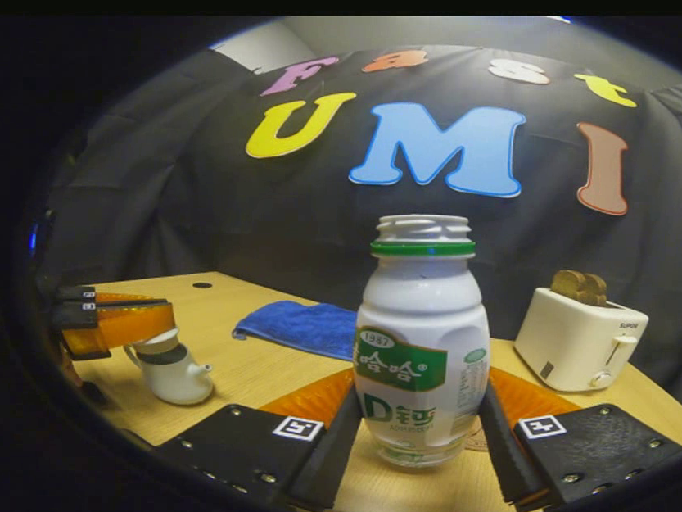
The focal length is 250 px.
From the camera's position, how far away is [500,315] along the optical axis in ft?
1.329

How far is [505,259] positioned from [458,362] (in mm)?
426

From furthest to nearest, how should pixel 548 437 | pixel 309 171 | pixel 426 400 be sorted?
pixel 309 171 → pixel 426 400 → pixel 548 437

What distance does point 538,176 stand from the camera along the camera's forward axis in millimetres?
359

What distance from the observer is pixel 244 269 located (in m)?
0.693

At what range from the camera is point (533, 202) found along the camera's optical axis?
1.212 ft

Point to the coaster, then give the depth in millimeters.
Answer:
(478,440), 126 millimeters

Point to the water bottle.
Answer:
(423, 341)

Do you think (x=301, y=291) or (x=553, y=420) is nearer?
(x=553, y=420)

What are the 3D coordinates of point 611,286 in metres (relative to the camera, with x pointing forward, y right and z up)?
(0.274, 0.573, -0.047)

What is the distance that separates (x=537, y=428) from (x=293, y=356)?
0.976ft

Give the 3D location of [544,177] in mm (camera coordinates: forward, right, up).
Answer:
(352, 396, 210)

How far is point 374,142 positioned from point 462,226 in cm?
50.8

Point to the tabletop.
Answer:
(247, 374)

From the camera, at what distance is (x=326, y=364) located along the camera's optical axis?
0.935 ft

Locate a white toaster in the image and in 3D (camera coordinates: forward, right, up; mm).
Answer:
(580, 345), at (172, 286, -117)

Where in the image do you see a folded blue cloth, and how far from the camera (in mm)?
(296, 327), 354 mm

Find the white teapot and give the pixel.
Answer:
(176, 374)

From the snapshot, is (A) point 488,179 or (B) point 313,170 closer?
(A) point 488,179

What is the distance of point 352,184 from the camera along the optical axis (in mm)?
532

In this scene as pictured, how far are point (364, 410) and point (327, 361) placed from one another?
0.676ft

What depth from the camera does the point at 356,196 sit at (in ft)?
1.735

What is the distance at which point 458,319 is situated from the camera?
0.255 ft
